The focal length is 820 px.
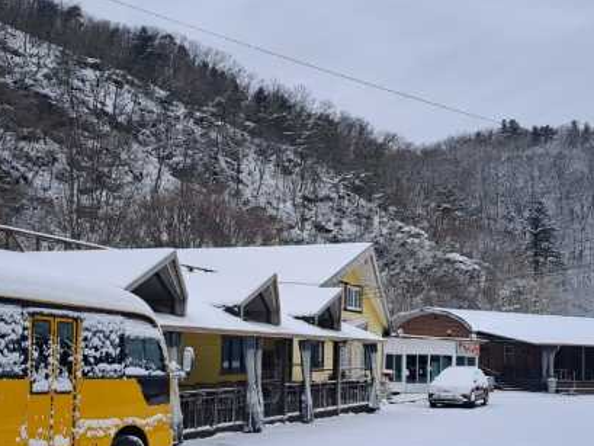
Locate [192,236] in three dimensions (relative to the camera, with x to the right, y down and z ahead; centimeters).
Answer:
(-721, 96, 5658)

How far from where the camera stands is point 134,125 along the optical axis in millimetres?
79150

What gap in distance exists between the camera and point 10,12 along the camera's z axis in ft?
258

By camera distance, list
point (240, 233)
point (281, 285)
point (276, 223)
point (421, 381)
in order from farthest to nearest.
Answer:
point (276, 223)
point (240, 233)
point (421, 381)
point (281, 285)

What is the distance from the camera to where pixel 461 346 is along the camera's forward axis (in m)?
46.0

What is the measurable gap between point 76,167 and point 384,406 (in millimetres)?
37629

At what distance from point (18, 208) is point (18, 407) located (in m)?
43.3

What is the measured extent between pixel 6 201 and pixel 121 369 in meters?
41.6

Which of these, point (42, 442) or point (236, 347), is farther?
point (236, 347)

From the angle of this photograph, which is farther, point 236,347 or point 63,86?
point 63,86

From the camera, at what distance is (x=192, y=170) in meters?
75.4

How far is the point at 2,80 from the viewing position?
62.9 metres

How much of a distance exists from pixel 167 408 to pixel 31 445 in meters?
2.97

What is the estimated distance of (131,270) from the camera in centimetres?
1743

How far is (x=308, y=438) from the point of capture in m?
18.7

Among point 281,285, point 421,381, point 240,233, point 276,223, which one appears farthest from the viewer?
point 276,223

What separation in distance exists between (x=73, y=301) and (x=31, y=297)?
74 cm

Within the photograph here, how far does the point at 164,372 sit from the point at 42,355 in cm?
268

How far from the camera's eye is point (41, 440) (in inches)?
374

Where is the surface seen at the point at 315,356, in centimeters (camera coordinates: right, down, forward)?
(73, 521, 3151)

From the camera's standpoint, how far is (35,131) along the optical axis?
207ft

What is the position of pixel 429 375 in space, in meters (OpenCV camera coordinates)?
(7.43, 8.60, 45.40)

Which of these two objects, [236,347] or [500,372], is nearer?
[236,347]
